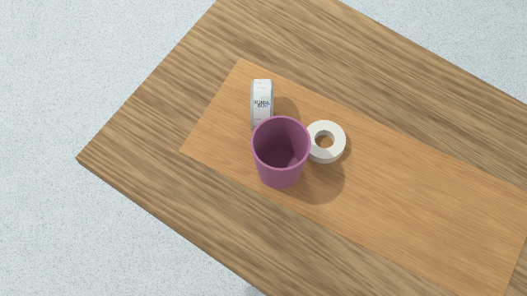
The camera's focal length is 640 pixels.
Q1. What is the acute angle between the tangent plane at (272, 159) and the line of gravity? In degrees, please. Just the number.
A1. 90

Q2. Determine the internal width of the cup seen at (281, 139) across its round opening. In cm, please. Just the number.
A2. 8.0

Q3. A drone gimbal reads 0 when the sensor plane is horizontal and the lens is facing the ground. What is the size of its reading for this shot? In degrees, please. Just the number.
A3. 24

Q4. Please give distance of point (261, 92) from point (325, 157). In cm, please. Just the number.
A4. 14.4

